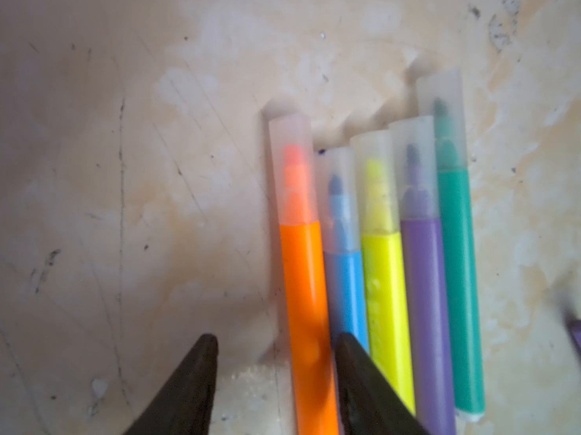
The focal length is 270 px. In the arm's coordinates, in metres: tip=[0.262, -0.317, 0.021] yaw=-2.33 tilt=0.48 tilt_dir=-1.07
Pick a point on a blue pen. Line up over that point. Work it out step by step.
Blue pen: pixel (347, 284)
Going straight down, the gripper lands at: (270, 333)
Offset right in the image ≈ 0.026 m
Offset up in the image ≈ 0.022 m
Image right, in the arm's axes = (cos(yaw), sin(yaw)) = (cos(-2.33), sin(-2.33)) = (-0.688, -0.725)
Image up, in the arm's axes = (-sin(yaw), cos(yaw)) = (0.725, -0.688)
Move = offset right × image right + offset up × image up = 0.026 × (-0.688, -0.725) + 0.022 × (0.725, -0.688) = (-0.002, -0.034) m
Target = tip + move = (0.262, -0.317) + (-0.002, -0.034) = (0.260, -0.351) m
Distance to move = √((-0.002)² + (-0.034)²) = 0.034 m
Lined up before the move (within 0.02 m)? 0.034 ≥ 0.02, so no
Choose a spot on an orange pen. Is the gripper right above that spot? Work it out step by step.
Orange pen: pixel (303, 292)
Going straight down, the gripper lands at: (270, 333)
Offset right in the image ≈ 0.010 m
Offset up in the image ≈ 0.020 m
Image right, in the arm's axes = (cos(yaw), sin(yaw)) = (cos(-2.33), sin(-2.33)) = (-0.688, -0.725)
Image up, in the arm's axes = (-sin(yaw), cos(yaw)) = (0.725, -0.688)
Move = offset right × image right + offset up × image up = 0.010 × (-0.688, -0.725) + 0.020 × (0.725, -0.688) = (0.008, -0.021) m
Target = tip + move = (0.262, -0.317) + (0.008, -0.021) = (0.270, -0.338) m
Distance to move = √(0.008² + (-0.021)²) = 0.022 m
Lined up (within 0.02 m)? 0.022 ≥ 0.02, so no
